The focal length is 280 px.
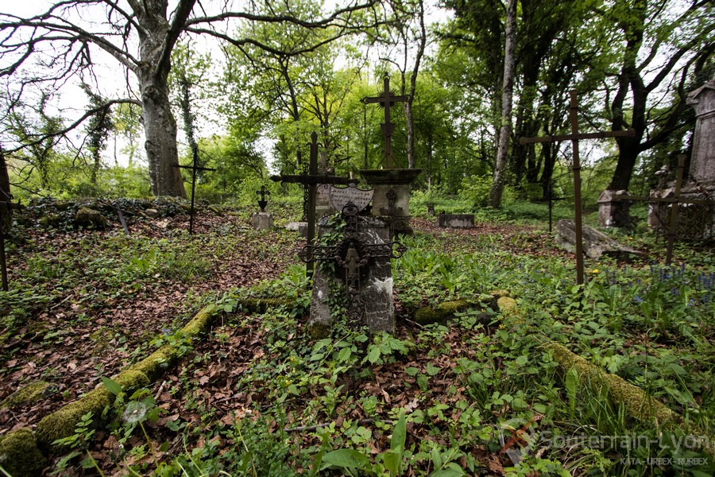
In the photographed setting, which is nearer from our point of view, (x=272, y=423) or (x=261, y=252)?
(x=272, y=423)

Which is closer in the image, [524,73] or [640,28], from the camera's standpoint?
[640,28]

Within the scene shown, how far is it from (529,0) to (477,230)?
1347 cm

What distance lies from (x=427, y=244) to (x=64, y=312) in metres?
6.51

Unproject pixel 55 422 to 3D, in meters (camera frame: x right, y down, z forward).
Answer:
(-2.00, 1.21, 1.87)

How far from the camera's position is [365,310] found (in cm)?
299

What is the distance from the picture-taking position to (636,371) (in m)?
1.95

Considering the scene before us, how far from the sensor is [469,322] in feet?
9.50

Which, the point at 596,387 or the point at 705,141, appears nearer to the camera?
the point at 596,387

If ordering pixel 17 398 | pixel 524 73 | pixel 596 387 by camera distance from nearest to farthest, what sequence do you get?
1. pixel 596 387
2. pixel 17 398
3. pixel 524 73

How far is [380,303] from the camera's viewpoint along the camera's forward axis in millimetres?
2992

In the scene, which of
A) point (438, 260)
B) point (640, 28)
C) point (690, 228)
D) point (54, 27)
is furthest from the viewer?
point (640, 28)

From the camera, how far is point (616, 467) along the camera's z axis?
1.44m

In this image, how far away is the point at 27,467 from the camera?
168 centimetres

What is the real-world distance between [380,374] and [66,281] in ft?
16.0

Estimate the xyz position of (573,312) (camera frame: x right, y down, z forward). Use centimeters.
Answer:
(216, 73, 282)

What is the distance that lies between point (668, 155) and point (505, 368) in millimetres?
17779

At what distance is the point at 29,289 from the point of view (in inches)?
152

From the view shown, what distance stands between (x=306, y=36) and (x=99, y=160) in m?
10.1

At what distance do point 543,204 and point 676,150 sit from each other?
610 cm

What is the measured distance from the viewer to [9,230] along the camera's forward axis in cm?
532

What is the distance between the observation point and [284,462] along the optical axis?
1.66m

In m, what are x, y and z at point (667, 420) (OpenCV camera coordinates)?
(1.64, 0.96, 1.50)
